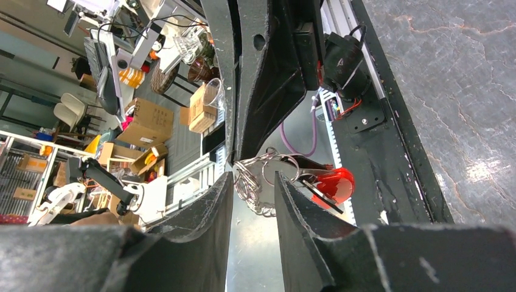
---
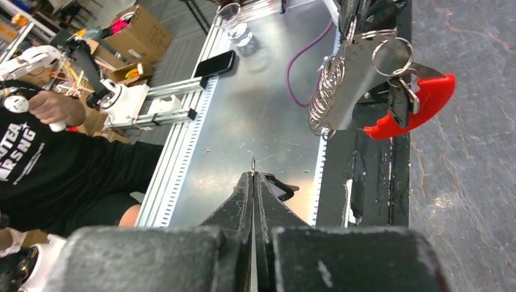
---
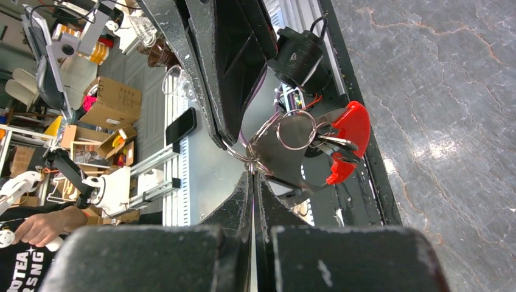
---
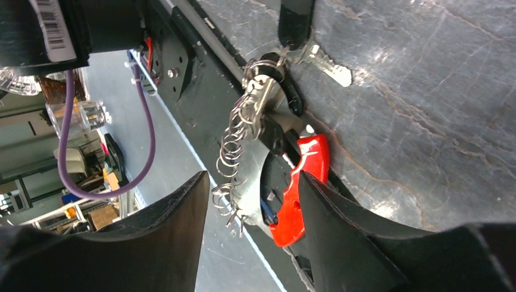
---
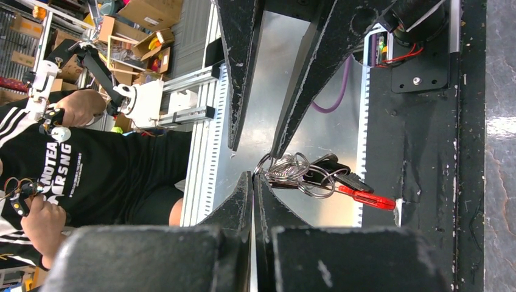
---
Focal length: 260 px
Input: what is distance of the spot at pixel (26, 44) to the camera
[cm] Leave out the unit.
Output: 261.8
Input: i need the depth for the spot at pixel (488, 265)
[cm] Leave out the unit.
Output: 29.8
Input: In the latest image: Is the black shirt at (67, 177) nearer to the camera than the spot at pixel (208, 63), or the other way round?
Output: spot at pixel (208, 63)
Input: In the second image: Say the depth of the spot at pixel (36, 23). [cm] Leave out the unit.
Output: 279.9
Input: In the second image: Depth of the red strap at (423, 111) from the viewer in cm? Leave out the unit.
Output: 18.8
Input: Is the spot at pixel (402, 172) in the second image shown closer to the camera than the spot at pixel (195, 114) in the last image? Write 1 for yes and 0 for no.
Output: 1
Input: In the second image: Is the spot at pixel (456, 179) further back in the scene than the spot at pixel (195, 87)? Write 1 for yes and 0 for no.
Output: 0
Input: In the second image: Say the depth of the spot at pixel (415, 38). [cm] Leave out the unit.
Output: 51.2
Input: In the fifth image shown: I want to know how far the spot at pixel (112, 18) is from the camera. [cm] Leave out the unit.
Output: 257.8
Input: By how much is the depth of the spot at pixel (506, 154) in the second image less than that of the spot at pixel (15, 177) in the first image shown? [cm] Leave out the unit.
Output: 233.3
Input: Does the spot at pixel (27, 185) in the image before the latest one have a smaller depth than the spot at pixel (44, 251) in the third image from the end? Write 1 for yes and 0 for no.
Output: 0
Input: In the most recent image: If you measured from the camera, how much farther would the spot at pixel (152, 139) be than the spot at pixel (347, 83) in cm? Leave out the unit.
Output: 59.8
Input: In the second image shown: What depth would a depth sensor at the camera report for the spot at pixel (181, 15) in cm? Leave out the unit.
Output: 305.5
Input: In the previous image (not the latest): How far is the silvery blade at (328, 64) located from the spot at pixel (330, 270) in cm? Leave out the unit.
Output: 10.7
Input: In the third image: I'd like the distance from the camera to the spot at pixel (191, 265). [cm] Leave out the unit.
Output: 3.1
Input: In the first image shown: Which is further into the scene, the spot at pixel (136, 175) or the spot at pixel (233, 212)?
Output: spot at pixel (136, 175)
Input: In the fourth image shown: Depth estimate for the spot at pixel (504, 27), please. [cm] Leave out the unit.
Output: 9.3
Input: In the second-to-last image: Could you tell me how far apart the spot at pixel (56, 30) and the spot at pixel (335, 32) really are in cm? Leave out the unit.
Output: 22.1
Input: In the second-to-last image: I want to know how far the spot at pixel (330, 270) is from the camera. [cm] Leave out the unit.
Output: 8.9
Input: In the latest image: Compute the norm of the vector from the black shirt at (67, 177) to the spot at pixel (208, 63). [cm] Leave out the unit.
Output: 60.8
